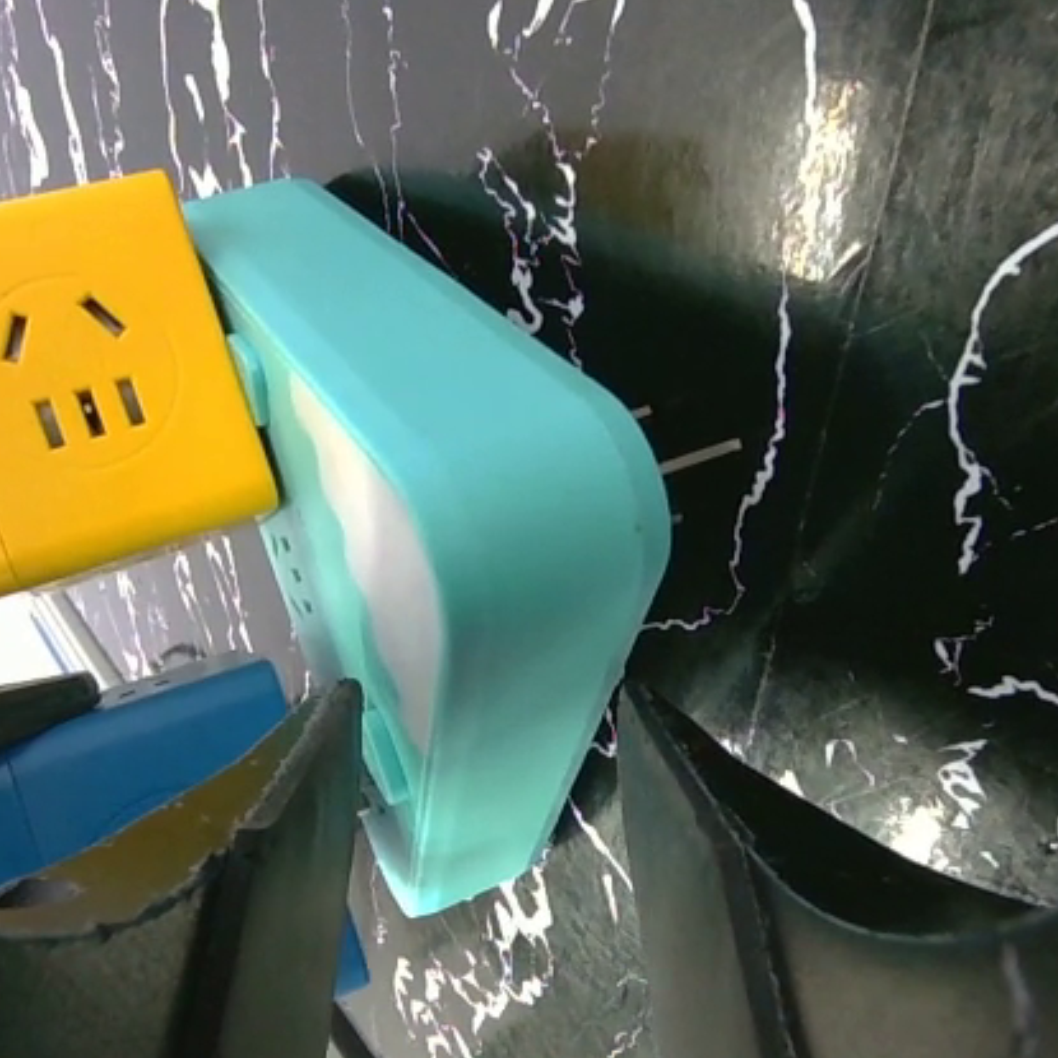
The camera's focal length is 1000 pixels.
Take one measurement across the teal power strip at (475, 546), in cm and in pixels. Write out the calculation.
Physical size ≈ 10.7 cm
Edge pixels: (359, 214), (564, 799)
Apparent size = √((564 - 359)² + (799 - 214)²) = 620 px
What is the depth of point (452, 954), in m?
0.283
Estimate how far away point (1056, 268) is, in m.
0.096
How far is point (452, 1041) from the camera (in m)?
0.307
